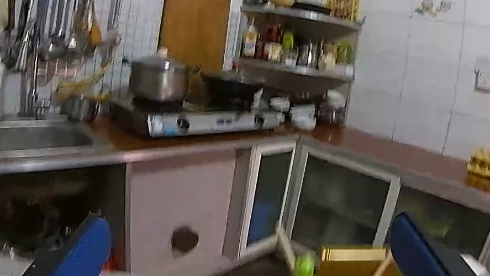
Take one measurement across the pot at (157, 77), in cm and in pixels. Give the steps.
True size ≈ 26.3 cm
Edge pixels: (129, 84), (192, 70)
Apparent size = sqrt((192 - 129)^2 + (84 - 70)^2) = 65 px
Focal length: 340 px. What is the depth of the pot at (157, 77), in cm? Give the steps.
Distance from the camera = focal length * true size / apparent size = 340 * 26.3 / 65 = 137.6 cm
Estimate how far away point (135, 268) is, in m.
1.204
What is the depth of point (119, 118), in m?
1.338
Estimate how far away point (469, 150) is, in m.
1.602
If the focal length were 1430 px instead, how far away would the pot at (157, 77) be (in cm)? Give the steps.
Distance from the camera = focal length * true size / apparent size = 1430 * 26.3 / 65 = 578.6 cm
